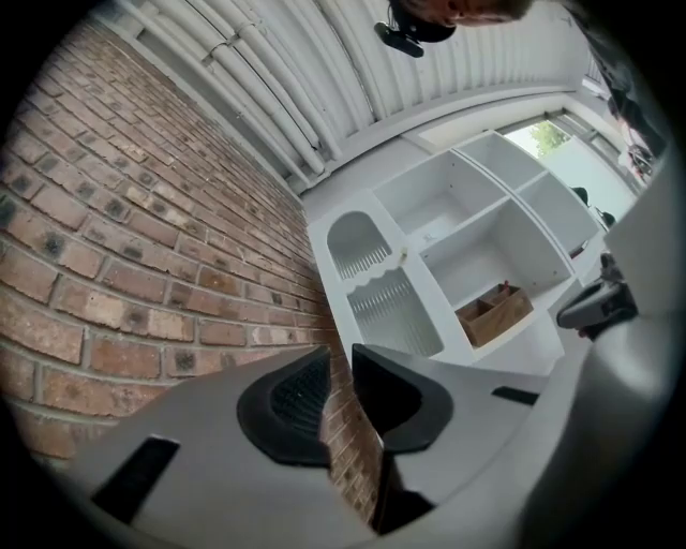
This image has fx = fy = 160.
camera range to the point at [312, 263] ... 84.2 centimeters
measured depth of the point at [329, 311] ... 74.0 centimeters
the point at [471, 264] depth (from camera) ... 55.1 centimeters
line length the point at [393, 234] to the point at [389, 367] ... 44.2 centimeters
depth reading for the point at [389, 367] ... 7.6 centimeters
